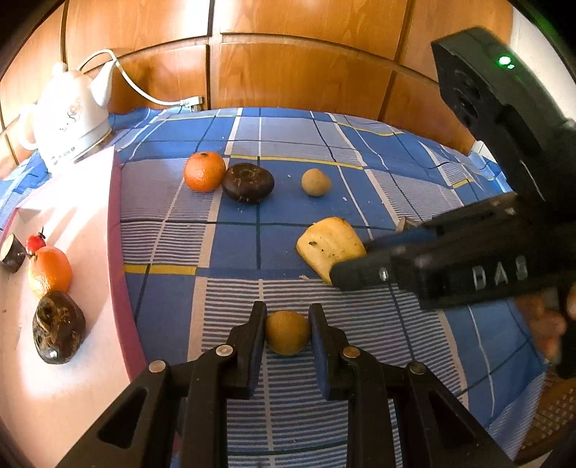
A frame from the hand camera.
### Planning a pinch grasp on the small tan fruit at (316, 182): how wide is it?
2.8cm

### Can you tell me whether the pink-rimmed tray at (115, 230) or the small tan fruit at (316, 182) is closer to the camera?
the pink-rimmed tray

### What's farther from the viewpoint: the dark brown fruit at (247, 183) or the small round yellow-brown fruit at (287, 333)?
the dark brown fruit

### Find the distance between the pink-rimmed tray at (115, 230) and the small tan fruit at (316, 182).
17.6cm

